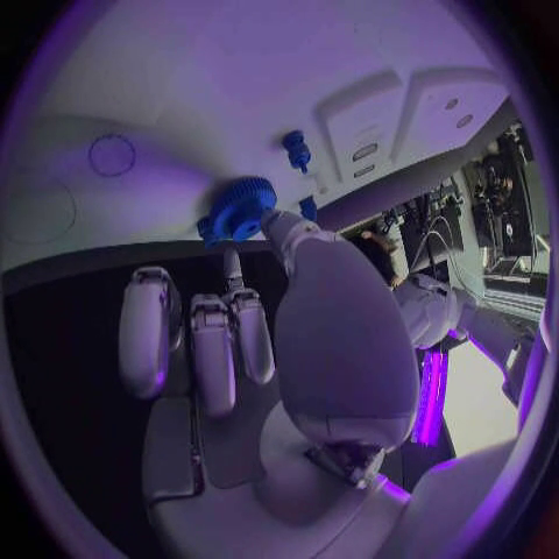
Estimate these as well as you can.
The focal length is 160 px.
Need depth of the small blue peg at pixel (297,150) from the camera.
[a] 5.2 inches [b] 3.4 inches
b
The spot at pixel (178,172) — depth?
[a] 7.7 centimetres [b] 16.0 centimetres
a
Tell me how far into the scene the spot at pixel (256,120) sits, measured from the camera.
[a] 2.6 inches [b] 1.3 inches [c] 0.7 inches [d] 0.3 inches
a
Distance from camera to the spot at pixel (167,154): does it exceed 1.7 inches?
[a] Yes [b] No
a
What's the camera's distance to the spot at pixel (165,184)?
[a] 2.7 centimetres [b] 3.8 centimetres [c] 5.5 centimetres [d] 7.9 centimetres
d
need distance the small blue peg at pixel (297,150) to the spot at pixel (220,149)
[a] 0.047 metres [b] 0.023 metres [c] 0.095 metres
a
